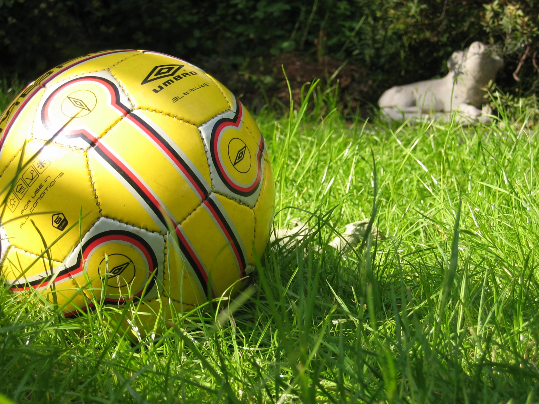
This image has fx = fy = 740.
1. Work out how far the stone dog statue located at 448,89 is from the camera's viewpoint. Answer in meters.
2.2 m.
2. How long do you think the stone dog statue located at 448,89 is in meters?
0.4 m.
